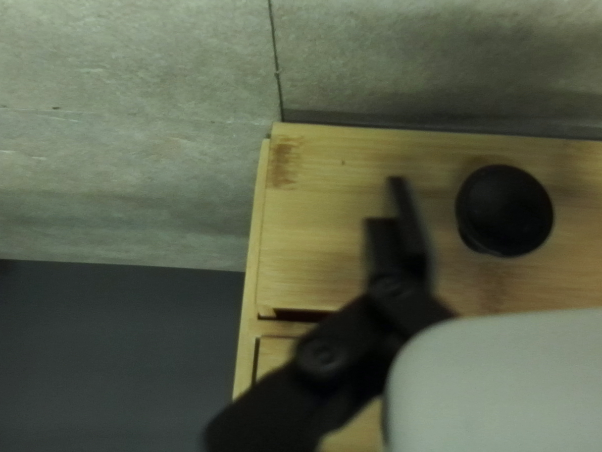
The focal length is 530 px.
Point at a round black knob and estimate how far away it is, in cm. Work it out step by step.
Position in the image: (503, 201)
Edges: (455, 210), (552, 210)
Size in the image = 552 - 455 = 97 px
True size ≈ 3.3 cm
Distance from the camera = focal length · true size / size in the image = 530 · 3.3 / 97 = 18.0 cm
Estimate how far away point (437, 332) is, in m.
0.08
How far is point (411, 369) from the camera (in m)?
0.08
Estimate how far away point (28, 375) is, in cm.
50.1
